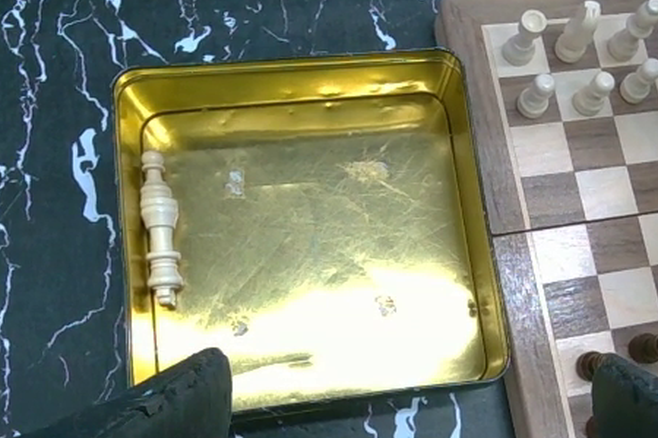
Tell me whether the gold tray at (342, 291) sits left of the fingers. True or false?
true
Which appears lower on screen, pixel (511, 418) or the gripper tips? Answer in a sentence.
Pixel (511, 418) is lower in the image.
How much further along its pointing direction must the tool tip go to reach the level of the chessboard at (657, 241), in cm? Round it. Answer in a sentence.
Looking down the gripper's axis, the fingertips are behind the chessboard at (657, 241) by 16 cm.
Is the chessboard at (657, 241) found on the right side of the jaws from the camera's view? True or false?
true
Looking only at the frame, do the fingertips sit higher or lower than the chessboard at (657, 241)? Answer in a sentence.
The fingertips are lower in the frame.
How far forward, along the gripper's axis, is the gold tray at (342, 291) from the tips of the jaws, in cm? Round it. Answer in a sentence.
Measured along the approach axis, the fingertips are short of the gold tray at (342, 291) by 13 cm.
